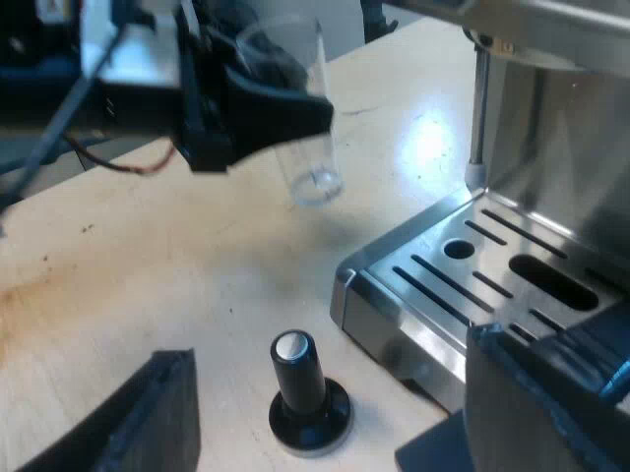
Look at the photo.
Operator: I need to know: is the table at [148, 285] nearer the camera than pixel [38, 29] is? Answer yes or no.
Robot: No
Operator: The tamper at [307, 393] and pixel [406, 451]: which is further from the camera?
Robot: The tamper at [307, 393]
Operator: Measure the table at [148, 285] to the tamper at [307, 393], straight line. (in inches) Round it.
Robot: Around 8 inches
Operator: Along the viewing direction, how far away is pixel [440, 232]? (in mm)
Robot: Around 397 millimeters
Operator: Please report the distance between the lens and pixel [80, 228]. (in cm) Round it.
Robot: Around 56 centimeters
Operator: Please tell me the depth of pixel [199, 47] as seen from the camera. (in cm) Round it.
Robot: Around 36 centimeters
